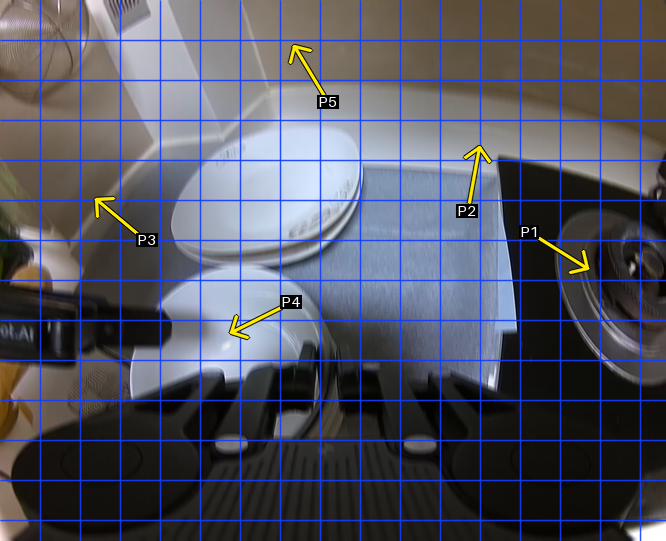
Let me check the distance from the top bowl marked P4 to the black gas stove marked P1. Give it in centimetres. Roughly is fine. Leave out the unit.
30

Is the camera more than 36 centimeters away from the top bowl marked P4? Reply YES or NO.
NO

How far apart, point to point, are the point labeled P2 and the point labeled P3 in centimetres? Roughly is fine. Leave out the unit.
55

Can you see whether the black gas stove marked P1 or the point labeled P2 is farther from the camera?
point labeled P2

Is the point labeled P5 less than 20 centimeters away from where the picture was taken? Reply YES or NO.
NO

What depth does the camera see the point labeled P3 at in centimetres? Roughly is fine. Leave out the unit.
37

